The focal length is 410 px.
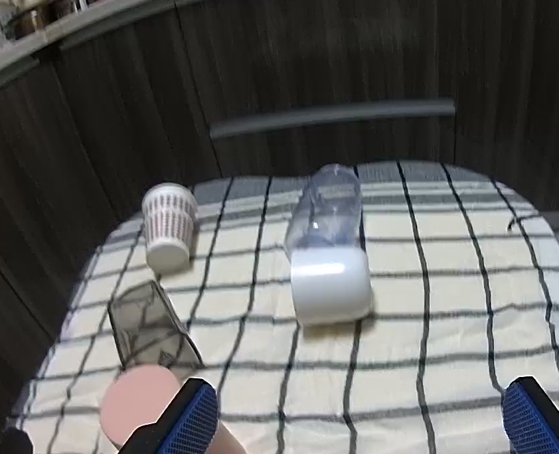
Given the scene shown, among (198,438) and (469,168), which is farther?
(469,168)

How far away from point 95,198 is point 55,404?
0.871m

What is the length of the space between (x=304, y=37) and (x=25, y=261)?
0.805m

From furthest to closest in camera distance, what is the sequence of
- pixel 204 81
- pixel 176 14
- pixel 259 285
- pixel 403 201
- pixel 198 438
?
pixel 204 81 → pixel 176 14 → pixel 403 201 → pixel 259 285 → pixel 198 438

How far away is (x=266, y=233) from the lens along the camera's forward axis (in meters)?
0.506

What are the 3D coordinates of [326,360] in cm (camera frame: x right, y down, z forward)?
(3.9, 11.5, 34.1)

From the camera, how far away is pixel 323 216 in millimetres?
401

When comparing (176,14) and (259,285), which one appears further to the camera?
(176,14)

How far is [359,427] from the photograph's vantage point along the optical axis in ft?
0.922

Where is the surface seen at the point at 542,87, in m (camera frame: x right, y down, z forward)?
(0.600, -0.354, 0.786)

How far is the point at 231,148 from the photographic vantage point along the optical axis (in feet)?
3.388

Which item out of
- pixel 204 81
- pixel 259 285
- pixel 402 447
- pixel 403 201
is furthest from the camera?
pixel 204 81

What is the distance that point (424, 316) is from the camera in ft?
1.150

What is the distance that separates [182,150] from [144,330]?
0.765 m

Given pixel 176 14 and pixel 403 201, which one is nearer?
pixel 403 201

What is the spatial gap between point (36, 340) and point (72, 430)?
0.635 metres

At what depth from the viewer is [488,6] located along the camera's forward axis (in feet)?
2.320

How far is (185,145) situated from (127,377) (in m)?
0.880

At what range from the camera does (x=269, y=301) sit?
1.355 ft

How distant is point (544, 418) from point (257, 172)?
1.020m

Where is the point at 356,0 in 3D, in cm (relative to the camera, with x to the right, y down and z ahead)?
(14.0, -48.4, 76.5)

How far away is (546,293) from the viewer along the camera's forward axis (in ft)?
1.087

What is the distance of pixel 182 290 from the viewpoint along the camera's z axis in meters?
0.458
